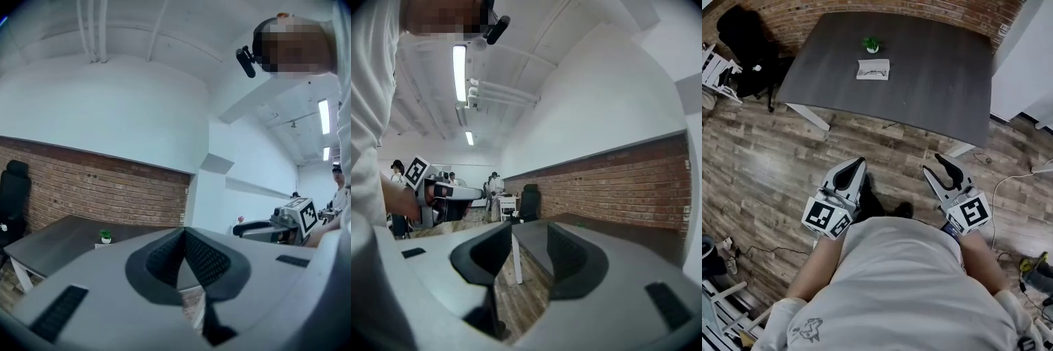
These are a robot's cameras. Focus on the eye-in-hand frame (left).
Operator: At what distance from the camera does the point at (x=141, y=221) appear?
A) 0.500 m
B) 0.343 m
C) 0.728 m
D) 1.062 m
Robot: D) 1.062 m
Operator: Checking: how far is the plant at (x=106, y=237) from my camera right now?
A) 0.401 m
B) 0.574 m
Robot: B) 0.574 m
Operator: Are the camera and the point at (x=171, y=183) separated by more than 0.7 m?
A) Yes
B) No
Robot: A) Yes
Operator: depth of the point at (x=157, y=133)
A) 1.080 m
B) 1.783 m
C) 2.945 m
D) 4.865 m
Robot: A) 1.080 m
